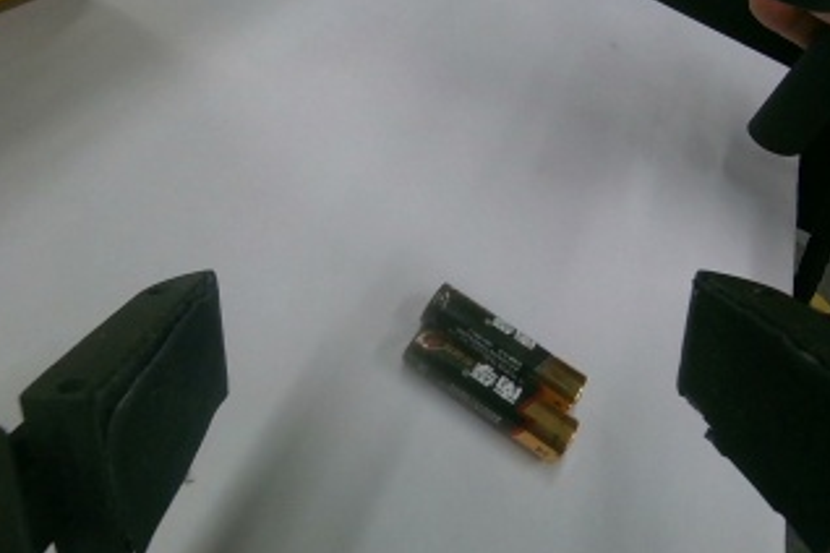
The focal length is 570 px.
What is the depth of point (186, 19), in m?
0.231
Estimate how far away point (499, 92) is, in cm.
25.7
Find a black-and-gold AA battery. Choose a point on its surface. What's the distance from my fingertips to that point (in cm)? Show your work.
Where the fingertips would meet: pixel (445, 304), depth ≈ 11.4 cm
Black-and-gold AA battery: pixel (494, 395), depth ≈ 15.1 cm
Forward = object depth - fingertip depth = 15.1 - 11.4 = 3.7 cm
Right of the fingertips ≈ 1.6 cm
Down from the fingertips ≈ 2.7 cm
Straight-line distance = √(forward² + right² + down²) = √(3.7² + 1.6² + 2.7²) = 4.9 cm
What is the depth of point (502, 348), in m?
0.160
